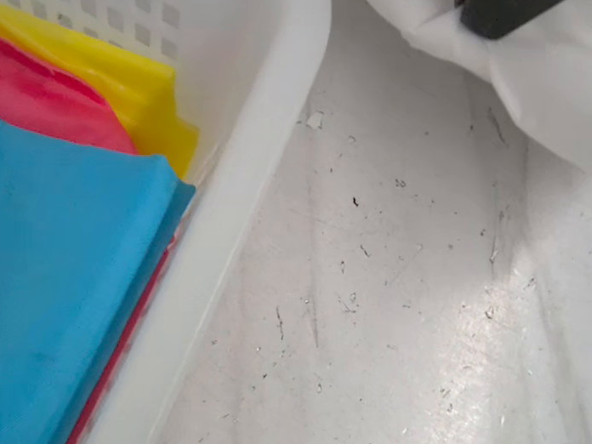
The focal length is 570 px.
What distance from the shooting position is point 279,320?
0.785 feet

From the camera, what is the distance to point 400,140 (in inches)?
10.74

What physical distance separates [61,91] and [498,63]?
161mm

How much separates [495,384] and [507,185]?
0.089 meters

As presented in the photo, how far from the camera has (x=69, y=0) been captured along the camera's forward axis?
8.49 inches

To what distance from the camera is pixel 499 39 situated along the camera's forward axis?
18.7 cm

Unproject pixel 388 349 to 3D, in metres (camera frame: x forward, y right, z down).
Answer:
(0.245, 0.041, 0.053)

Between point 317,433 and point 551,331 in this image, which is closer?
point 317,433

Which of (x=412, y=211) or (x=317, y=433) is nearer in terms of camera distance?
(x=317, y=433)

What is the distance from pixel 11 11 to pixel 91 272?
12.2 cm

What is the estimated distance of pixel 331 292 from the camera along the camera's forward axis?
247 mm

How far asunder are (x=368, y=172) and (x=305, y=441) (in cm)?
11.6

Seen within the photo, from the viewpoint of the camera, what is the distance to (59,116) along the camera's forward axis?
229 mm

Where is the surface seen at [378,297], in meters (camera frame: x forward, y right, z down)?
(0.250, 0.037, 0.032)

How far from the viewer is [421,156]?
273mm

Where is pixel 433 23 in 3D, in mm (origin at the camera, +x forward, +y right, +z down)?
(192, 44, -58)

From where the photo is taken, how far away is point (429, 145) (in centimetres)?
27.5

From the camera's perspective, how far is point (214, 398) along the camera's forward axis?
0.226m

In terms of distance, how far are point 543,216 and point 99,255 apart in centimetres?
20.9

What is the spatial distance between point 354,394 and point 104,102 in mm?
151
